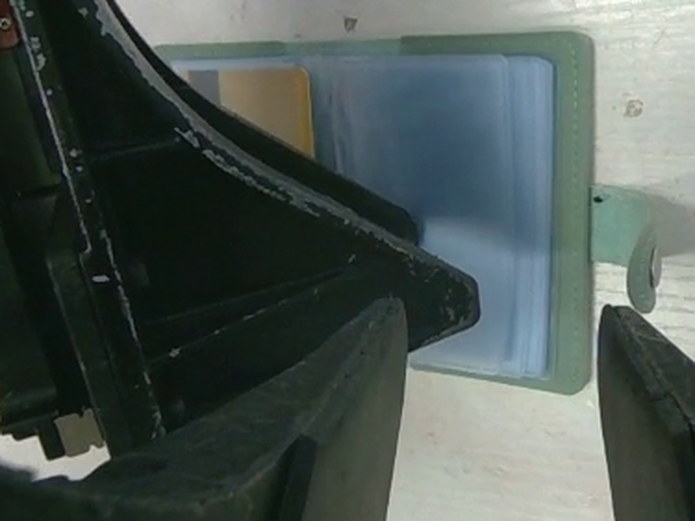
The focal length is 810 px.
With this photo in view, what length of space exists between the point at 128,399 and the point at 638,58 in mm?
146

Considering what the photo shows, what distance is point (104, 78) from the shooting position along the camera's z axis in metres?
0.149

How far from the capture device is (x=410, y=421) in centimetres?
27.2

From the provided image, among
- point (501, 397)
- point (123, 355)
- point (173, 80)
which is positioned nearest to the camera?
point (123, 355)

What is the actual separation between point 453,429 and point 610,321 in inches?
5.67

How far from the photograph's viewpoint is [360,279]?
0.600ft

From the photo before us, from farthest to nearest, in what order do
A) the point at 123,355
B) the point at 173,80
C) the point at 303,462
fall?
the point at 173,80, the point at 123,355, the point at 303,462

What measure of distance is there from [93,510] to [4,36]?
127 millimetres

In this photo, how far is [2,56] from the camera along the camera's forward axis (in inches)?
6.06

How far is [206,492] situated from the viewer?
0.066 metres

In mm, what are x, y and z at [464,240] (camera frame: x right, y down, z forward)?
(35, -6, 239)

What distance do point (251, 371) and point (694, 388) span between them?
10.6 cm

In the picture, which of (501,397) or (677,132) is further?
(501,397)

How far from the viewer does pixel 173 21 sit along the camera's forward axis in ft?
0.962

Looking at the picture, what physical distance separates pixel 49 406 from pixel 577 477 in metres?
0.150

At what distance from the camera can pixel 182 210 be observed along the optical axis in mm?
165

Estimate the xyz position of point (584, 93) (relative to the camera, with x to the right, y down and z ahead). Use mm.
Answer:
(65, -46, 211)

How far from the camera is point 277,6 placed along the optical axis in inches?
10.51

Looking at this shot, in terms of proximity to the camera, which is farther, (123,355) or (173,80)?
(173,80)

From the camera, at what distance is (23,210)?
16.1 cm

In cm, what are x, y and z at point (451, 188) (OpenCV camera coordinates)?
(3.1, -2.1, 23.8)

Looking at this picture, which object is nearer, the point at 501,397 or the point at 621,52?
the point at 621,52

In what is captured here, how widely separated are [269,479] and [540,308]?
17.0 cm
